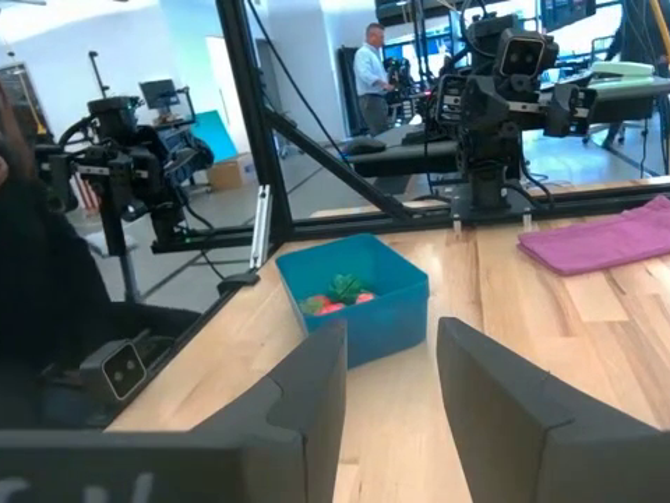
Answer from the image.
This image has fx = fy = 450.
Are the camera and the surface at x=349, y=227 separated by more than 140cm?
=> no
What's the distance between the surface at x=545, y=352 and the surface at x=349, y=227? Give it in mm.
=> 452mm
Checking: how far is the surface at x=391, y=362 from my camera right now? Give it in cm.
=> 42.4cm
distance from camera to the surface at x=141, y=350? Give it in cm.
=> 47.3cm
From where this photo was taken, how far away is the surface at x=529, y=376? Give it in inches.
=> 2.8in
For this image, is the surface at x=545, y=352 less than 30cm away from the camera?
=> no
